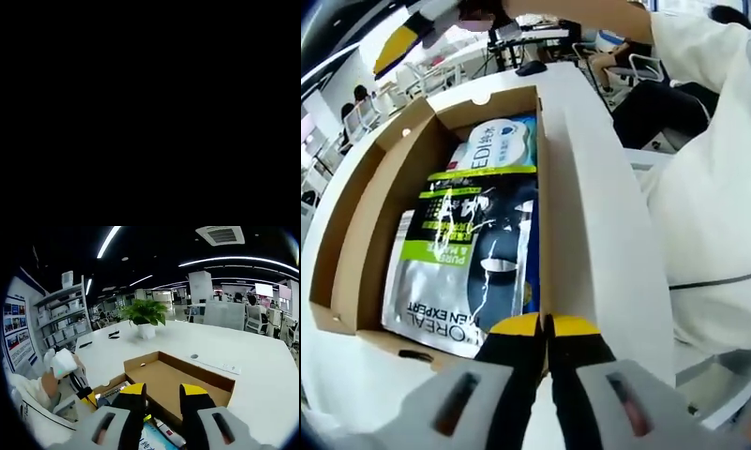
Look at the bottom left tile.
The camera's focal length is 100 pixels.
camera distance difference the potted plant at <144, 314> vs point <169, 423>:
56 cm.
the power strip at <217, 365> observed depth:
37 cm.
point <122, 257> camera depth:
234 cm.
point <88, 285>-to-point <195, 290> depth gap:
130 cm.
